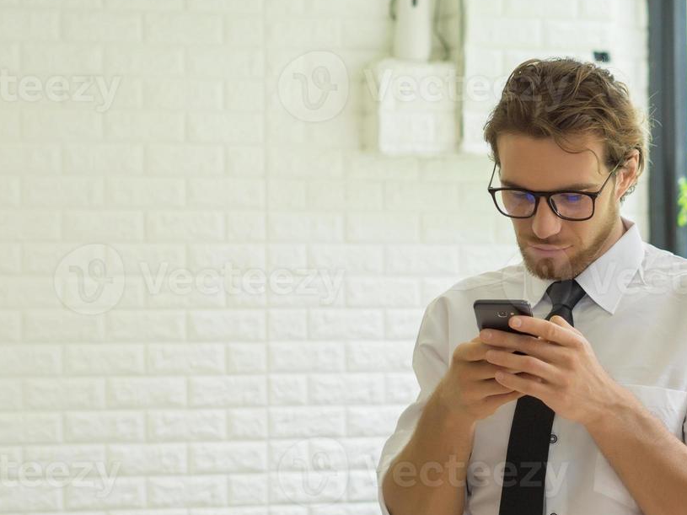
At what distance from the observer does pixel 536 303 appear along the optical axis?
1893 millimetres

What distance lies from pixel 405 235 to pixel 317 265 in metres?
0.28

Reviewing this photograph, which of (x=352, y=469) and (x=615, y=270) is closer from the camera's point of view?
(x=615, y=270)

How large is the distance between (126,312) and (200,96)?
0.64 m

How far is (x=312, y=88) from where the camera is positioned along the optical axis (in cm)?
372

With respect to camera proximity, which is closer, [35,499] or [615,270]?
[615,270]

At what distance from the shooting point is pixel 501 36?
146 inches

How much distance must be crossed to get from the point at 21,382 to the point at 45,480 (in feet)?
0.90

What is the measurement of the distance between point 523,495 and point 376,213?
2090 mm

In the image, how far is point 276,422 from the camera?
365 centimetres

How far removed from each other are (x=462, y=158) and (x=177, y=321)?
0.97 m

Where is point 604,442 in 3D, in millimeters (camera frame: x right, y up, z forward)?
(330, -233, 1604)

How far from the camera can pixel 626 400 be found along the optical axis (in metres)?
1.60

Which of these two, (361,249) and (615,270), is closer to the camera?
(615,270)

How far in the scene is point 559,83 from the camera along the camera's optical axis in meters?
1.77

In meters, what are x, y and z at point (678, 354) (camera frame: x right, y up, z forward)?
(0.46, -0.13, 1.74)

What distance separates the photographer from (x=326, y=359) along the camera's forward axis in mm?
3702

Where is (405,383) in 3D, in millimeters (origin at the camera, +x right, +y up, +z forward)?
(184, -370, 3755)

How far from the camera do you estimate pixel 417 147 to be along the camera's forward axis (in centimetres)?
365

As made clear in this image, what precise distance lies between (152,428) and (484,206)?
1175 mm

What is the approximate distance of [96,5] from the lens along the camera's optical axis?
3.59m
